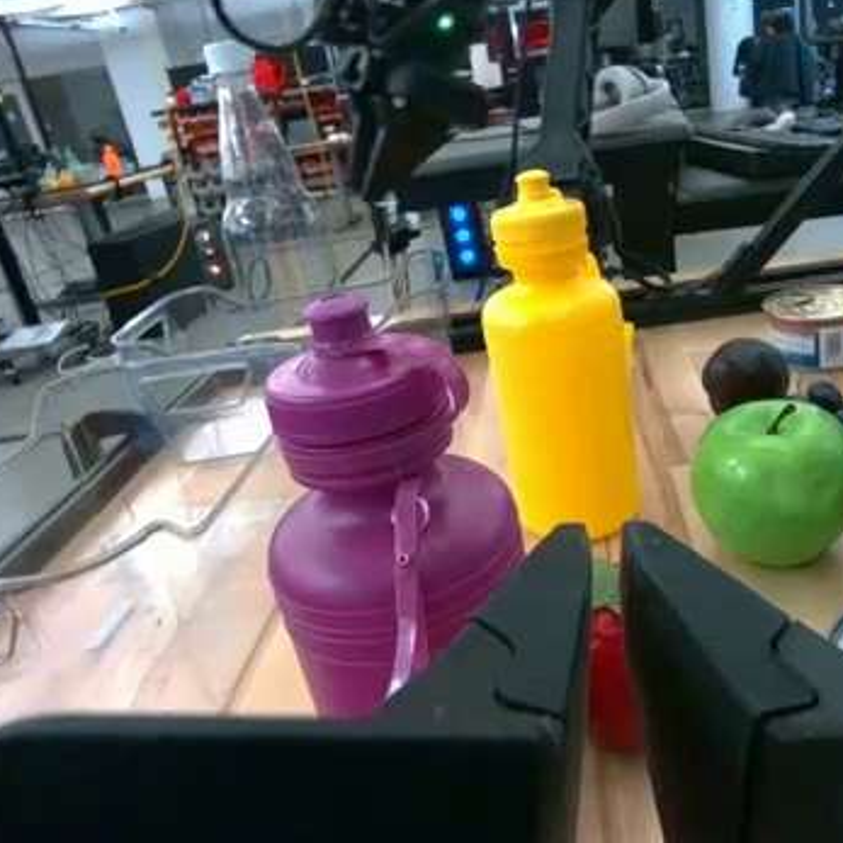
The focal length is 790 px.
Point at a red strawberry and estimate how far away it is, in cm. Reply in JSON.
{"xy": [610, 696], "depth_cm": 28.3}
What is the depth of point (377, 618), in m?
0.193
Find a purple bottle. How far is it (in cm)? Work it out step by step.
Position in the image: (394, 547)
Edge pixels: (274, 532), (468, 460)
Size in pixels = √((468 − 274)² + (532 − 460)²) = 207 px
Physical size ≈ 5.6 cm
Distance from the camera = focal length × physical size ÷ size in pixels = 790 × 5.6 ÷ 207 = 21.4 cm
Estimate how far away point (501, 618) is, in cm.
7.5
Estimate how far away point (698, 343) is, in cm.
69.7
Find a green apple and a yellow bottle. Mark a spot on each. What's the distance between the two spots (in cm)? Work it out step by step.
Green apple: at (778, 474), depth ≈ 35.9 cm
Yellow bottle: at (557, 336), depth ≈ 38.5 cm
Gap across the image ≈ 12.0 cm
Depth gap = 38.5 − 35.9 = 2.6 cm
Straight-line distance = √(gap across the image² + depth gap²) = √(12.0² + 2.6²) = 12.3 cm
